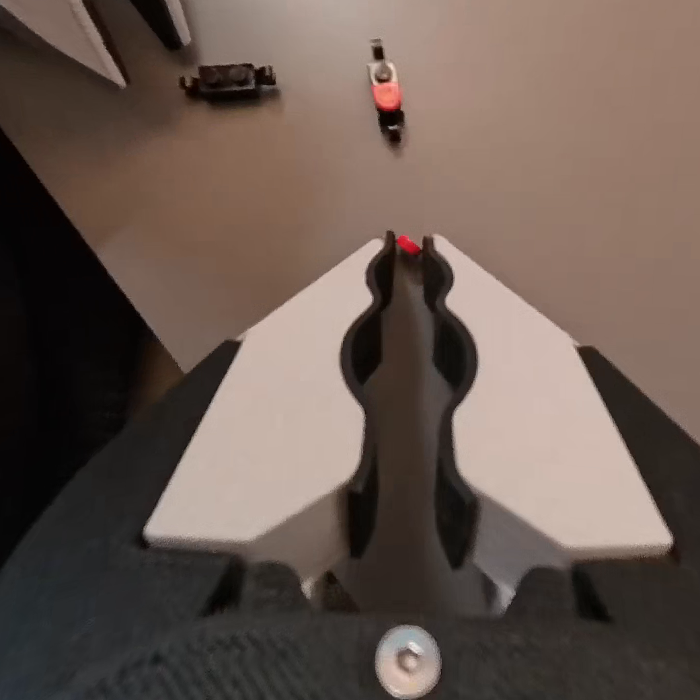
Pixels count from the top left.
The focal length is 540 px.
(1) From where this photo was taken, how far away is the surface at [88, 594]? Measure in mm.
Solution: 66 mm.
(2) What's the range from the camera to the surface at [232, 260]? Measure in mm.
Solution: 163 mm.
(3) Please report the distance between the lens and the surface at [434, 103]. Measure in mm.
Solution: 154 mm.
